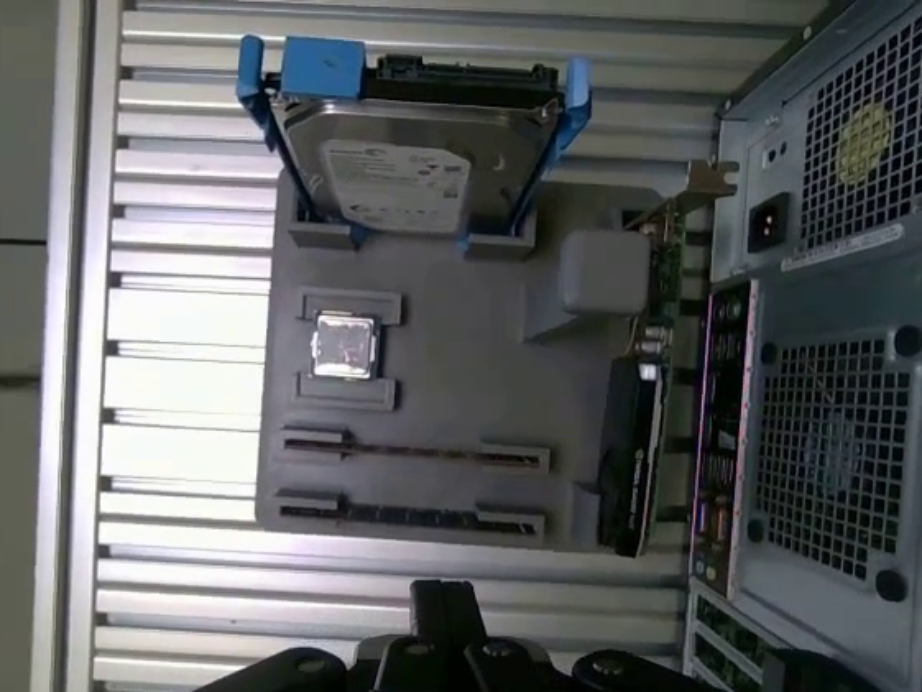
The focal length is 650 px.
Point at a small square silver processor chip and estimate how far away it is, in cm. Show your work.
Pixel: (342, 337)
Opposite edges: (311, 343), (377, 348)
Size in pixels = sqrt((377 - 311)**2 + (348 - 343)**2) = 66 px
Actual size ~ 3.6 cm
Depth = focal length * actual size / size in pixels = 650 * 3.6 / 66 = 35.5 cm
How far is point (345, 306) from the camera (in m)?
0.355
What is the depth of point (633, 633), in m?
0.370
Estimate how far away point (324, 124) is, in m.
0.230
